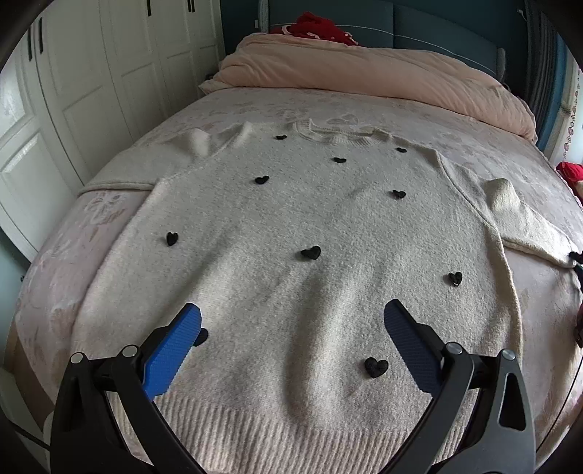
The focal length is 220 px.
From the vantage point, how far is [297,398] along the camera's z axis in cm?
12.8

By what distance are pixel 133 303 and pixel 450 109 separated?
3.686 ft

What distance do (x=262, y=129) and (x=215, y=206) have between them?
22.5cm

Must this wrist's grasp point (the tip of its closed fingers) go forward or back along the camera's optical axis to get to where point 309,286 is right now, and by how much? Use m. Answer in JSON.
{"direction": "forward", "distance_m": 0.060}

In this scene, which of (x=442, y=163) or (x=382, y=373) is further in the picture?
(x=442, y=163)

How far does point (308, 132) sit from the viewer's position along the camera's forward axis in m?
0.396

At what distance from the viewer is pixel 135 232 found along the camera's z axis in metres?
0.239

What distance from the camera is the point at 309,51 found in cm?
63.1

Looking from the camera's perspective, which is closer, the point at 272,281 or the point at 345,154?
the point at 272,281

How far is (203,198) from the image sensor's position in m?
0.276

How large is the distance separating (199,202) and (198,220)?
3.5 cm

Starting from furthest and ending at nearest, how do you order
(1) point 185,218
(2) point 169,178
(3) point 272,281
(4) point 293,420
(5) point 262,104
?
(5) point 262,104, (2) point 169,178, (1) point 185,218, (3) point 272,281, (4) point 293,420

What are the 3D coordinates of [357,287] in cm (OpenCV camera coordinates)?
(5.9, 4.4, 18.8)

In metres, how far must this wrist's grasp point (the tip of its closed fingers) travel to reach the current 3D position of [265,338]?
0.057

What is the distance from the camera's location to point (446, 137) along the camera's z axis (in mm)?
445

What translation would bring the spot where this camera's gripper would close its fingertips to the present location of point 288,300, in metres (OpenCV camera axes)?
(-0.001, 0.018, 0.054)

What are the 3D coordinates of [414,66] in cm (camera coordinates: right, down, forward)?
(49.9, -68.9, 59.8)

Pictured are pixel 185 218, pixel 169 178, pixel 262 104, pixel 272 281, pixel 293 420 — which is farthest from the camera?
pixel 262 104

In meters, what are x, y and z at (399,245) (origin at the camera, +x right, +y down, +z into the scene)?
(0.115, 0.009, 0.217)

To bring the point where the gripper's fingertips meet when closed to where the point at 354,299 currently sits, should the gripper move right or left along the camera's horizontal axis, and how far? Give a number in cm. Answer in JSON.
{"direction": "right", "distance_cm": 5.5}

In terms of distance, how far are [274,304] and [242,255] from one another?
0.194ft

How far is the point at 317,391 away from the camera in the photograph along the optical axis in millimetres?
130

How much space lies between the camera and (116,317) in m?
0.172

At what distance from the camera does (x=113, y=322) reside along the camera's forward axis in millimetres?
168

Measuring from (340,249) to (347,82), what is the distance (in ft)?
2.377

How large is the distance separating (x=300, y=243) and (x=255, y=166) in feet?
0.524

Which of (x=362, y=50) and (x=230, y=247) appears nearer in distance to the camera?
(x=230, y=247)
